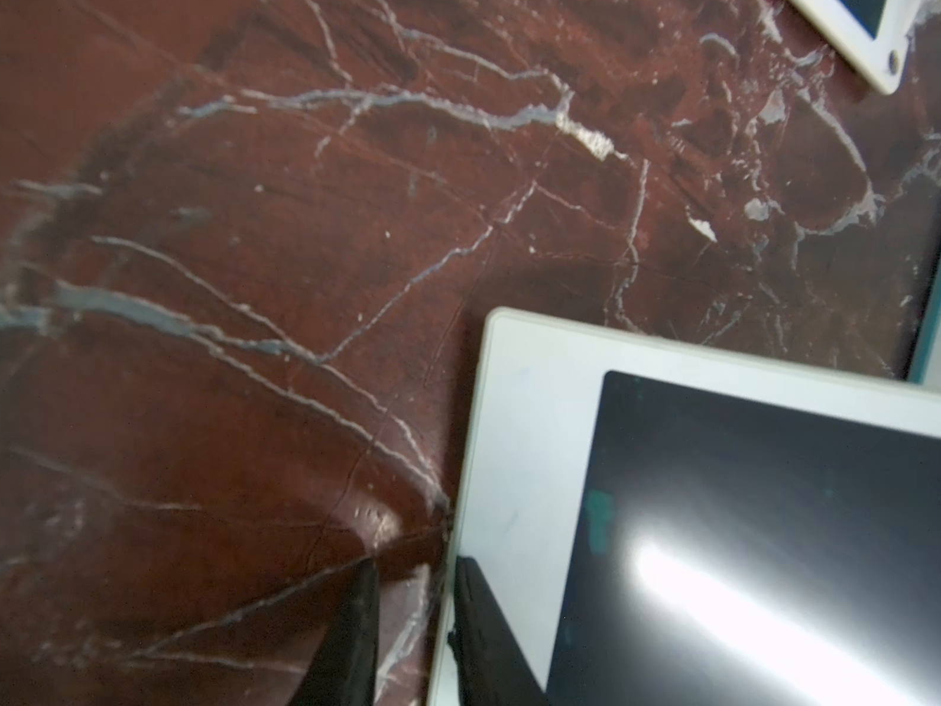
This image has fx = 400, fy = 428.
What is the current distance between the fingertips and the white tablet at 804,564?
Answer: 3.3 inches
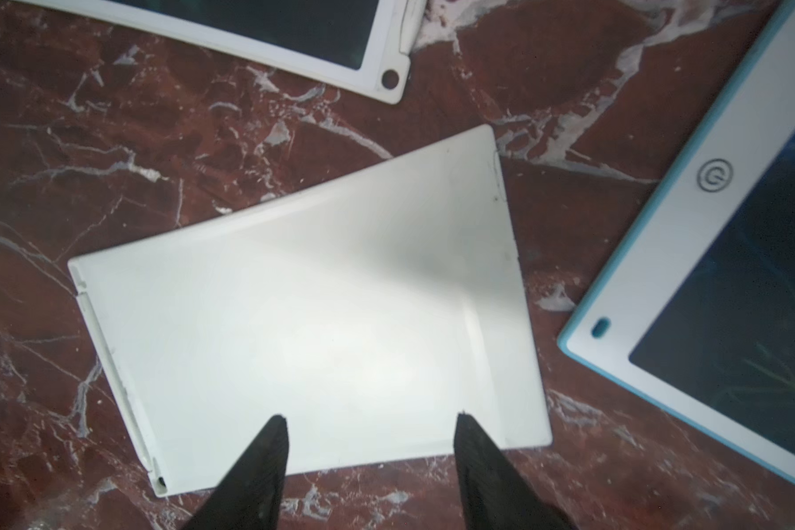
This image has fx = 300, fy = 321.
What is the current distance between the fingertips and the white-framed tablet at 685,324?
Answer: 6.0 inches
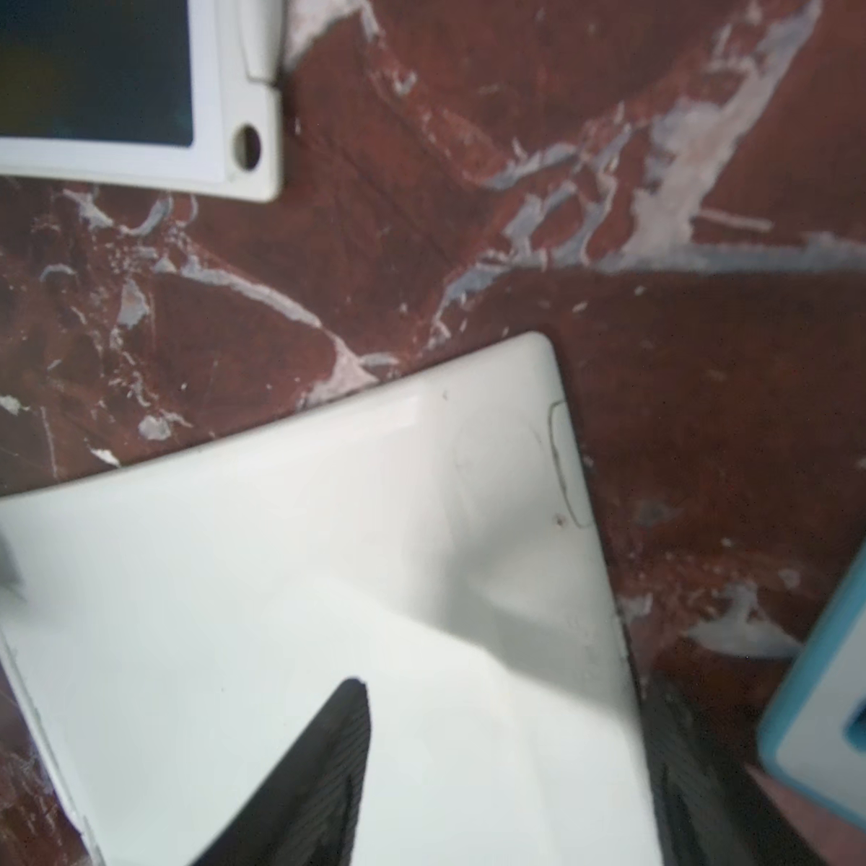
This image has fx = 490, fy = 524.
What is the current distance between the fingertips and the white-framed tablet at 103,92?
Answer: 6.1 inches
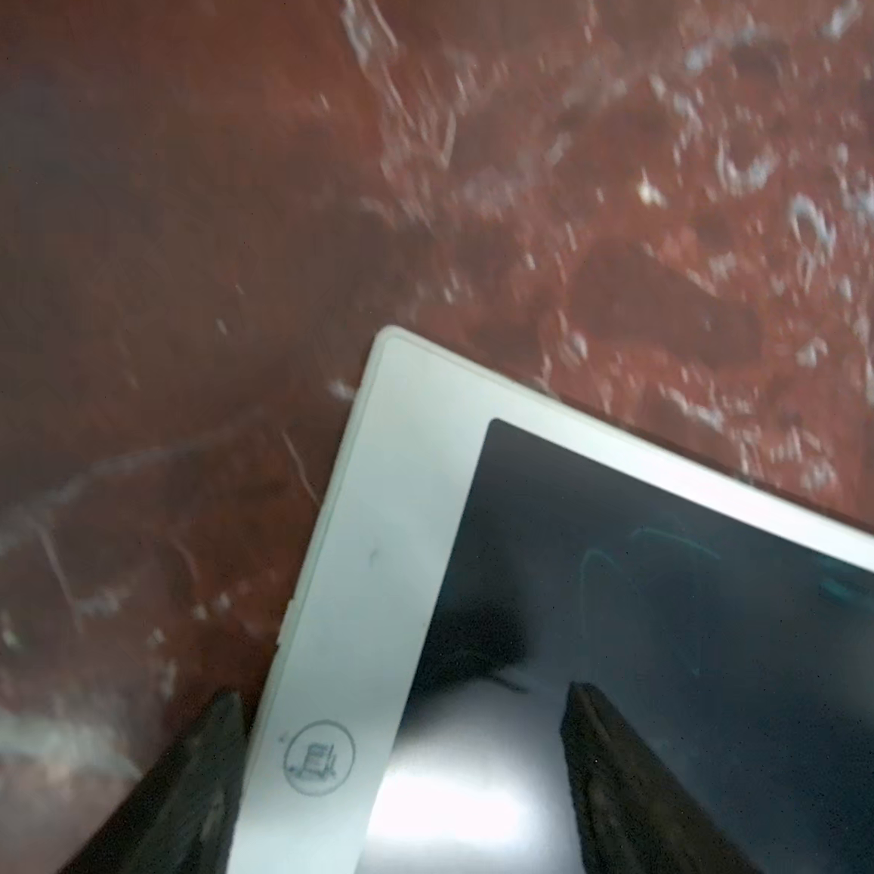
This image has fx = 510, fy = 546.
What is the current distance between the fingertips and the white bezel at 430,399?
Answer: 2.2 inches
